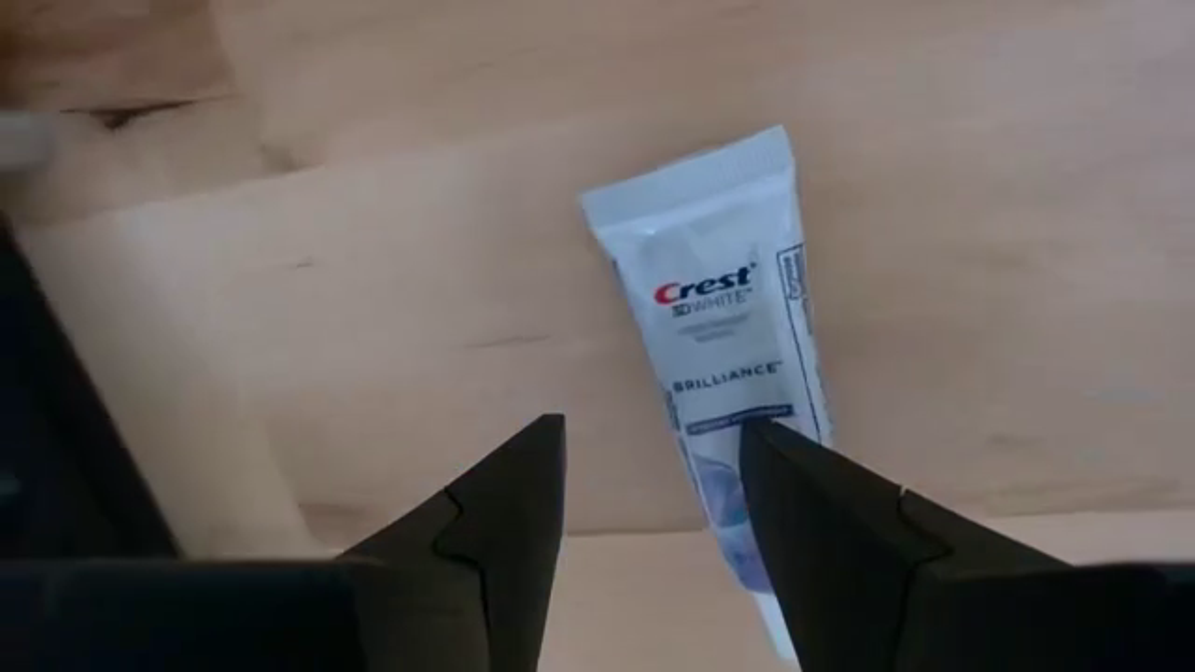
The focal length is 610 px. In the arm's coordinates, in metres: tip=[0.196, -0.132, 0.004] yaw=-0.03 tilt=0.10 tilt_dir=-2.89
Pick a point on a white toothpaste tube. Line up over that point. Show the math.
White toothpaste tube: at (719, 336)
Spot straight below the gripper: (661, 383)
Offset right in the picture ≈ 0.009 m
Offset up in the picture ≈ 0.019 m
Picture right, in the arm's axes = (cos(yaw), sin(yaw)) = (cos(-0.03), sin(-0.03)) = (1.000, -0.030)
Picture up, in the arm's axes = (-sin(yaw), cos(yaw)) = (0.030, 1.000)
Move = offset right · picture right + offset up · picture up = 0.009 · (1.000, -0.030) + 0.019 · (0.030, 1.000) = (0.010, 0.019) m
Goal = tip + move = (0.196, -0.132) + (0.010, 0.019) = (0.206, -0.113) m
Distance to move = √(0.010² + 0.019²) = 0.021 m
Lined up already (within 0.02 m)? 0.021 ≥ 0.02, so no
